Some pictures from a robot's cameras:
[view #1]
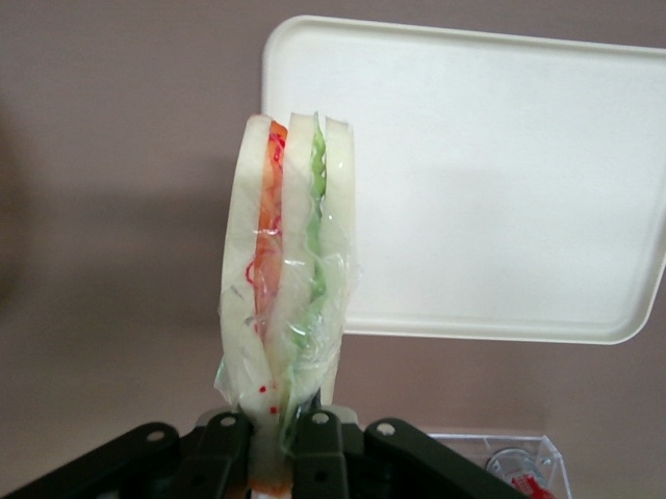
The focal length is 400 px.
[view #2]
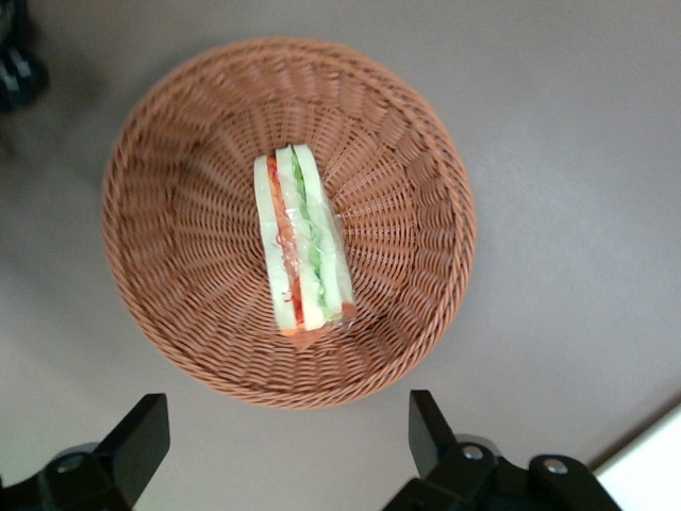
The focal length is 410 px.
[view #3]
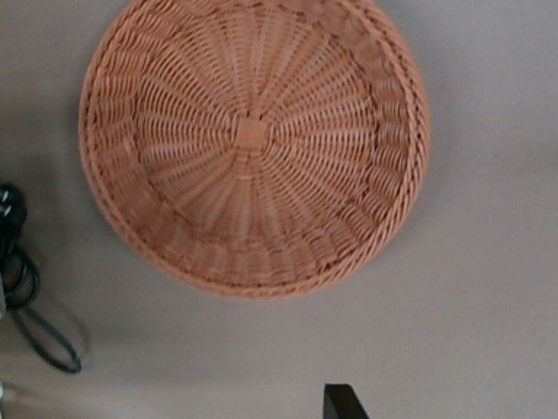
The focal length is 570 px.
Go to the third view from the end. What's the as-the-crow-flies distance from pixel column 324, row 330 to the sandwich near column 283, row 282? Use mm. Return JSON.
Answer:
{"value_mm": 23}
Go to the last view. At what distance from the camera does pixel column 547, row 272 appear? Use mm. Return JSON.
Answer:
{"value_mm": 564}
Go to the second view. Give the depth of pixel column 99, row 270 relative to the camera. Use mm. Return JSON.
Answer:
{"value_mm": 401}
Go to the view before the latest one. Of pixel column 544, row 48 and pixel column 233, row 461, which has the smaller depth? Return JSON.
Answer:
{"value": "pixel column 544, row 48"}
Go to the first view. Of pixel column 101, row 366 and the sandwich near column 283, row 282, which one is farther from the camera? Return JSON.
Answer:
{"value": "pixel column 101, row 366"}
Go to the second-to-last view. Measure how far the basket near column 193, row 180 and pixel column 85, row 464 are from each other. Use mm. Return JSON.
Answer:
{"value_mm": 288}
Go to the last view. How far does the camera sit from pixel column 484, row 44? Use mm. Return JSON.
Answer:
{"value_mm": 488}
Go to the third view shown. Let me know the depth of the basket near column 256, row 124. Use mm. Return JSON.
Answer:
{"value_mm": 509}
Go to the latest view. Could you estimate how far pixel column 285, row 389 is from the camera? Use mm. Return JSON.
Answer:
{"value_mm": 634}
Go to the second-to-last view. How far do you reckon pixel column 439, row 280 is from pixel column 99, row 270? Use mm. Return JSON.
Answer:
{"value_mm": 324}
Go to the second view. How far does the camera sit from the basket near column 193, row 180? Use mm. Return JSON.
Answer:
{"value_mm": 353}
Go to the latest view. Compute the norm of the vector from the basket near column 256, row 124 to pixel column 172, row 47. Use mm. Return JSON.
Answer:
{"value_mm": 100}
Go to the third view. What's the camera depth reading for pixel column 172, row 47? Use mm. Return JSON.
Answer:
{"value_mm": 482}
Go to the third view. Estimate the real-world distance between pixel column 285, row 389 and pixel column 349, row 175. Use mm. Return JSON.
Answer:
{"value_mm": 264}
